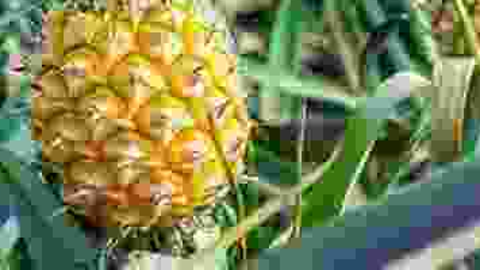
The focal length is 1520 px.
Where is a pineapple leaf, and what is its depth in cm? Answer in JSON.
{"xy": [358, 147], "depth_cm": 94.5}
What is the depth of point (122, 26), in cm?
95.2
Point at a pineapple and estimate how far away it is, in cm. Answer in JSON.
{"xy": [129, 49], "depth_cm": 94.9}
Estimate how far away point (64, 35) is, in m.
0.956
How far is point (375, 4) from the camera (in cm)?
162.6
